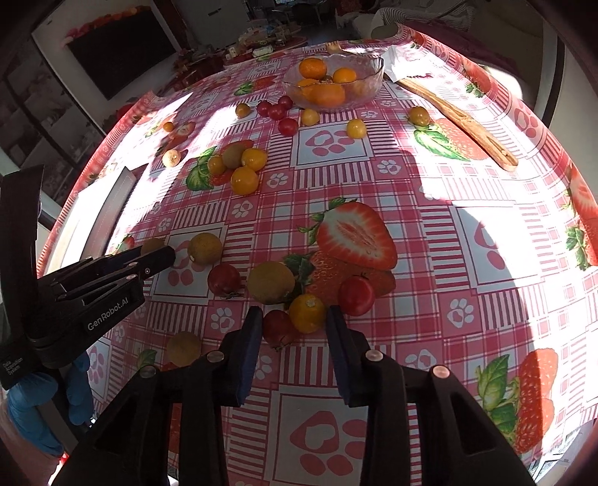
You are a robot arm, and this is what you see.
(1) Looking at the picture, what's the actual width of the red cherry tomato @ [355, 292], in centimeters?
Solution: 2.0 centimeters
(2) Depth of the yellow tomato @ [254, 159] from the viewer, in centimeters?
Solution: 19.4 centimeters
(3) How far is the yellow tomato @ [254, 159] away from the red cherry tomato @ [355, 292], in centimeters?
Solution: 14.7 centimeters
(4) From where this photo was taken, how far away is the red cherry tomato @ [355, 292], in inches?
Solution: 4.7 inches
